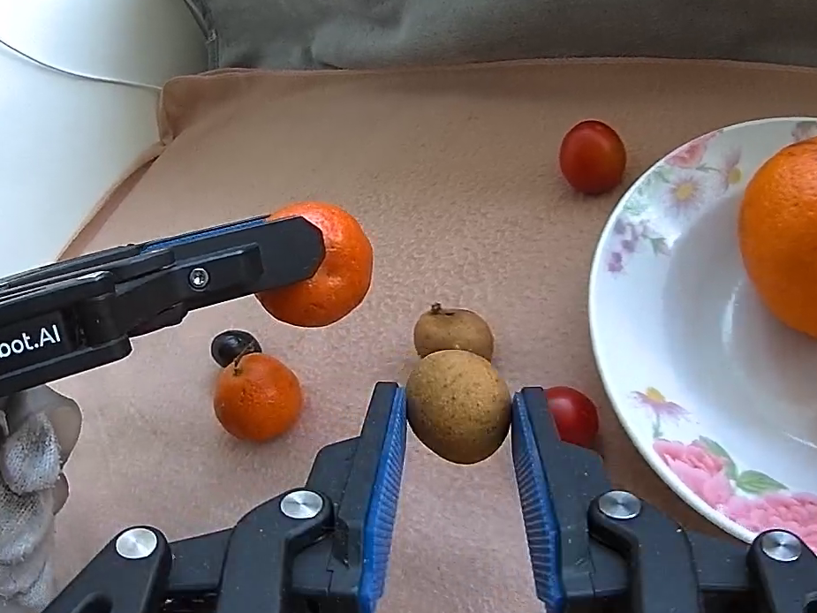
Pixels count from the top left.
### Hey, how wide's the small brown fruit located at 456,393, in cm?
I'd put it at 2.6 cm.

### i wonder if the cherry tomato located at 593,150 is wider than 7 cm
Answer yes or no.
no

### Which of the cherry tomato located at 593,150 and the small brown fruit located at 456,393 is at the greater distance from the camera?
The cherry tomato is more distant.

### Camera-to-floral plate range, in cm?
Roughly 15.4 cm from the viewpoint.

